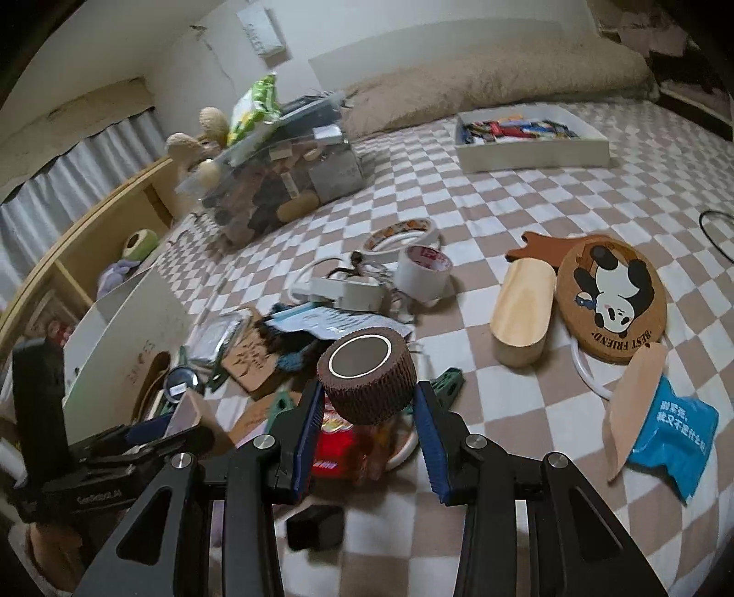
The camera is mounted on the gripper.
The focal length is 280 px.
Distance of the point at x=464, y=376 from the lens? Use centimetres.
The distance between the lens and the point at x=464, y=376 is 17.6 centimetres.
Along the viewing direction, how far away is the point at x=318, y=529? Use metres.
The estimated depth of the point at x=318, y=529 from the camera is 0.110 metres.
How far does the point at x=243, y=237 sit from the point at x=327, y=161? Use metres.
The point at x=327, y=161 and the point at x=243, y=237 sit about 0.244 metres from each other.
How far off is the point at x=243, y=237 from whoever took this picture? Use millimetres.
Along the camera's viewing axis, the point at x=243, y=237 is 555 millimetres out.
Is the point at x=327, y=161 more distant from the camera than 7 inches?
Yes
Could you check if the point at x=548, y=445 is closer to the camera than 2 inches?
No
